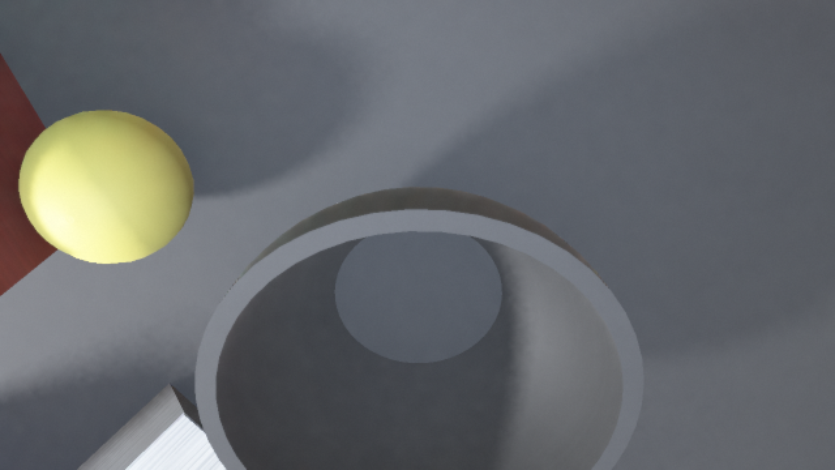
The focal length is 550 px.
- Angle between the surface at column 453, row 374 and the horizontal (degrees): 51 degrees
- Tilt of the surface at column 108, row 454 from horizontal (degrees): 90 degrees
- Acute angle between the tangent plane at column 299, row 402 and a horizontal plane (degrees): 67 degrees
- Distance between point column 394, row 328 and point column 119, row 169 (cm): 9.5 cm
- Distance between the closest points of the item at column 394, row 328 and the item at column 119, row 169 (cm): 2.5 cm
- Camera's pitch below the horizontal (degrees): 64 degrees
